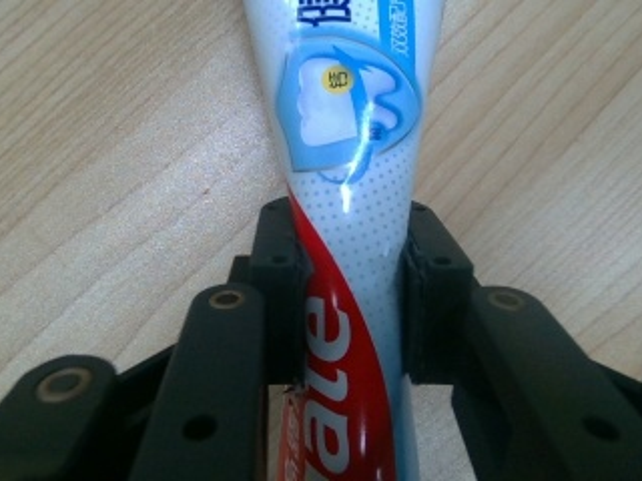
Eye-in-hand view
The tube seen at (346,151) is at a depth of 3 inches.
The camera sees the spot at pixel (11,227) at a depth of 4 inches.
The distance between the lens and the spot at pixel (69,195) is 4 inches.
